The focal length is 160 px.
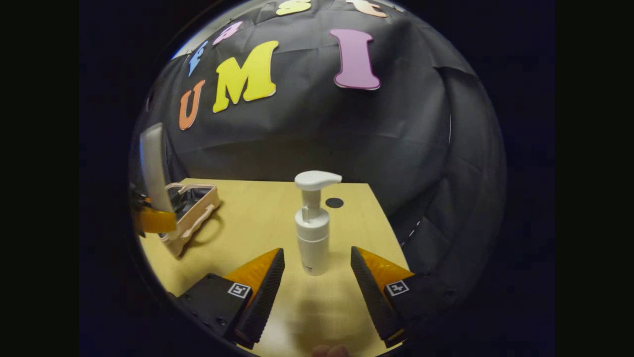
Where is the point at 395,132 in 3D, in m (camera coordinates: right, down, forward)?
(0.308, -0.269, 0.536)

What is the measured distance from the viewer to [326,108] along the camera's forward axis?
20.55 inches

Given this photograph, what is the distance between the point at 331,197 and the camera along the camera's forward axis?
1.845ft

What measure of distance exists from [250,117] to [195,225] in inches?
19.99

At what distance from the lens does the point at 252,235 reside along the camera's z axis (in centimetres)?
39.7

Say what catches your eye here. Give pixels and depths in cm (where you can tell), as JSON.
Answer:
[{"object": "tube", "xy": [153, 168]}, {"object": "white pump bottle", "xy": [312, 228], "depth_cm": 19.9}, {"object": "suitcase", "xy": [190, 213], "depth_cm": 35.0}]

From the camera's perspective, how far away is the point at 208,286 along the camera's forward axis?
6.3 cm

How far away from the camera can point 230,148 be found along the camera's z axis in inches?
25.77

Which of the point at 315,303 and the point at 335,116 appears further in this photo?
the point at 335,116

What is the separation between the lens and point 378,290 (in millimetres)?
75

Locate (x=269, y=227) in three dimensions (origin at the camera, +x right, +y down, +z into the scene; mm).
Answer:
(-125, 105, 425)

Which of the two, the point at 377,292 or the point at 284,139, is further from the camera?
the point at 284,139

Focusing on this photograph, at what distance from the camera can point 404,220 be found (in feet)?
2.50

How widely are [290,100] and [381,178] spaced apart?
1.682 ft

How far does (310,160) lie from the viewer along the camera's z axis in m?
0.65

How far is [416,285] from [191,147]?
100.8cm

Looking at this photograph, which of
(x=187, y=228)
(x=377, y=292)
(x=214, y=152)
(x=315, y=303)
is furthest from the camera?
(x=214, y=152)

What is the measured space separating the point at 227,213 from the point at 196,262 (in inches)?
8.99
